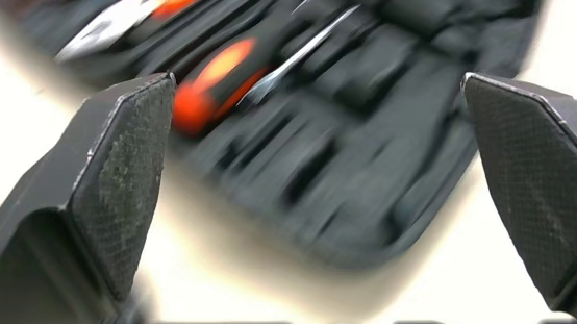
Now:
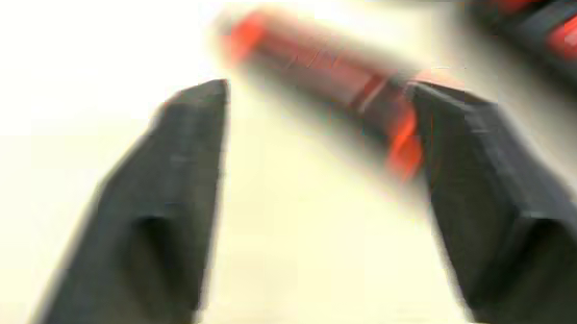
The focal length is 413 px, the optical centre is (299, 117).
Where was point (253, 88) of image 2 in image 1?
out of view
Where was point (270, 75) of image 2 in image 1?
out of view
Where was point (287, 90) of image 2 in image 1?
out of view
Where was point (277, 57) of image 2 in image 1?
out of view
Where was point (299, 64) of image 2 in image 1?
out of view
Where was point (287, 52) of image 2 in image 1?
out of view
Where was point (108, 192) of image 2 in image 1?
on the gripper
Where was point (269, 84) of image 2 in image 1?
out of view
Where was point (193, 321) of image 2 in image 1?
on the gripper
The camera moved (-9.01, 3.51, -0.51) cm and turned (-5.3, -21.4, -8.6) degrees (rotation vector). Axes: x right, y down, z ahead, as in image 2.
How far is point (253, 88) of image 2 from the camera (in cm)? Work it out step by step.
Match in image 1: out of view, so can't triangulate
Estimated depth ≈ 22.1 cm
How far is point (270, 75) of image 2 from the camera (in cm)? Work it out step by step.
Match in image 1: out of view, so can't triangulate
Estimated depth ≈ 21.7 cm
